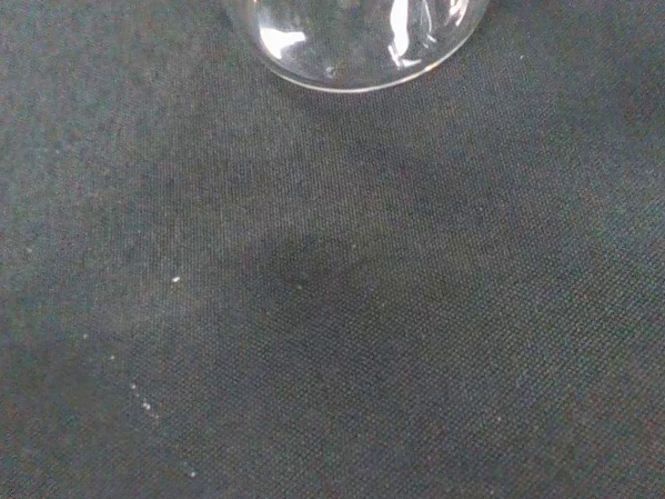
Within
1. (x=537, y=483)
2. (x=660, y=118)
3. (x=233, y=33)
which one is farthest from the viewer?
(x=233, y=33)

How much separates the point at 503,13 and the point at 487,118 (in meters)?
0.029

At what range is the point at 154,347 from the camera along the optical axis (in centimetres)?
13.8

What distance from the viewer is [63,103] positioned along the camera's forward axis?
0.549 ft

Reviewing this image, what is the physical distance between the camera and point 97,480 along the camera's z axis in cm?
12.9

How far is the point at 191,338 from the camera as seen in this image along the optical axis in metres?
0.138

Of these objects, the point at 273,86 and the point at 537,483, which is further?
the point at 273,86

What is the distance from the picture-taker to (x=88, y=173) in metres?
0.158

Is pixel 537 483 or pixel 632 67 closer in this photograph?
pixel 537 483

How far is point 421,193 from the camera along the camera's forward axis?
14.3 centimetres

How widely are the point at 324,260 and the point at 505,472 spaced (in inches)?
2.10

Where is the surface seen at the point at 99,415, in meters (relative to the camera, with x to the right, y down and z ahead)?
(-0.046, 0.032, 0.135)

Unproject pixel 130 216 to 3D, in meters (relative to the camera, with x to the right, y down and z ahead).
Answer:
(-0.045, -0.007, 0.152)

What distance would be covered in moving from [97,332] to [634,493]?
0.347ft

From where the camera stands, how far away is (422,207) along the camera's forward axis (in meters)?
0.142

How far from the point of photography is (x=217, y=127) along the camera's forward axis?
158mm

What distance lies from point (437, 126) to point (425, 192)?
0.055ft
